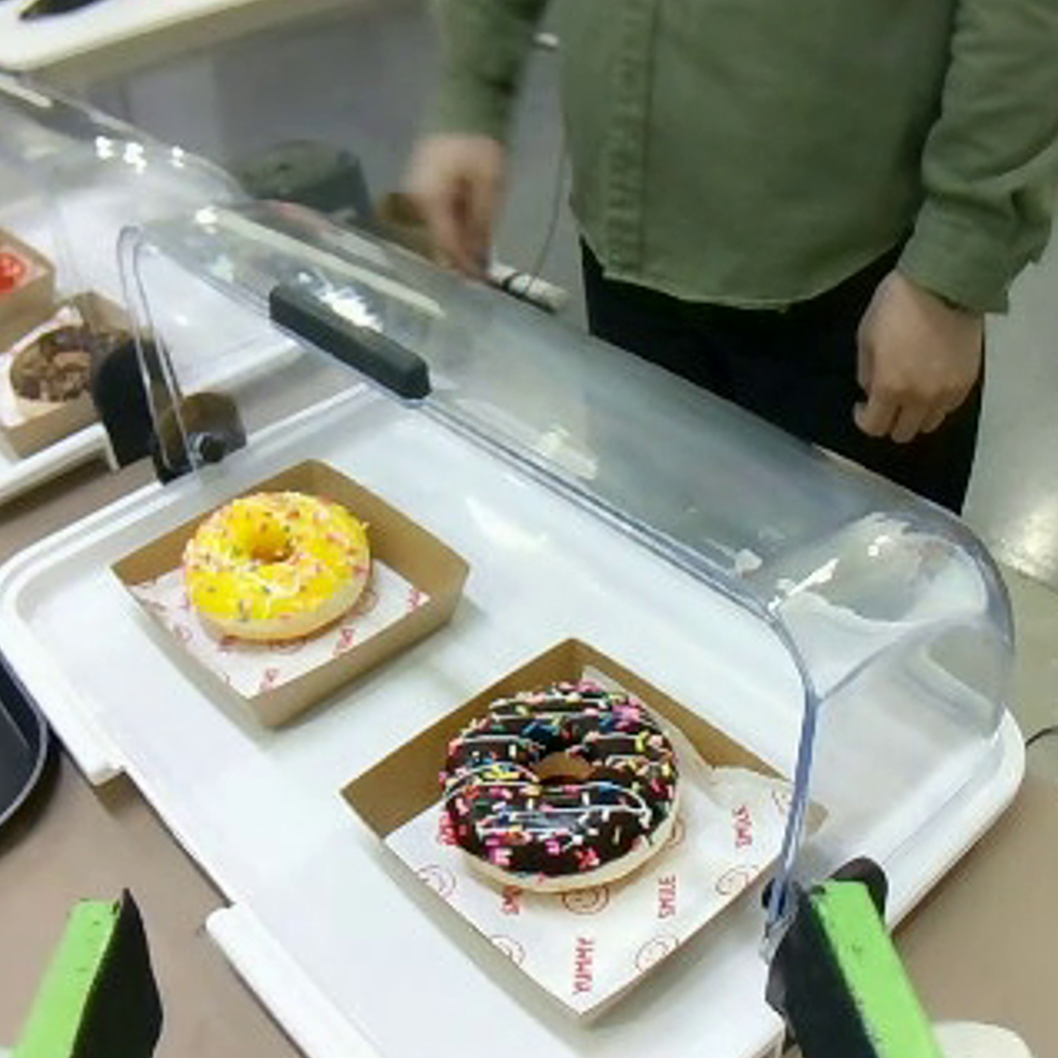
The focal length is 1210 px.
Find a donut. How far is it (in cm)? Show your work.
Location: (557, 780)
Endpoints: (444, 786), (677, 786)
Apparent span = 677 - 444 = 233 px
True span ≈ 9.0 cm
Depth = focal length · true span / apparent span = 1210 · 9.0 / 233 = 46.7 cm
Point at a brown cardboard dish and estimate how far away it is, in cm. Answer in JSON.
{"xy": [400, 547], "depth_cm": 60.4}
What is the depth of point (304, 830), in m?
0.490
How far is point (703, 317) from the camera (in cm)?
93.0
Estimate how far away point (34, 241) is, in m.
1.019
